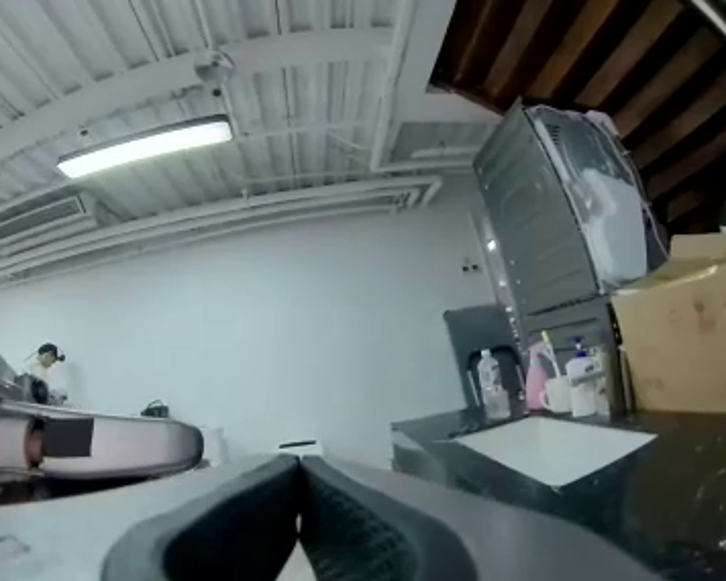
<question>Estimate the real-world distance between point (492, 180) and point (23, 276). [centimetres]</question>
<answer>~460.9 centimetres</answer>
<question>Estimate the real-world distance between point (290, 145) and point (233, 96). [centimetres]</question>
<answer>~68.0 centimetres</answer>
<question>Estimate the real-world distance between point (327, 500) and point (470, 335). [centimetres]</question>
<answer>~284.8 centimetres</answer>
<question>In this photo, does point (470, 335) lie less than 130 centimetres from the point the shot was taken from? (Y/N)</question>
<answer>N</answer>
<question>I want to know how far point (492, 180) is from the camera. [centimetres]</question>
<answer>~148.9 centimetres</answer>
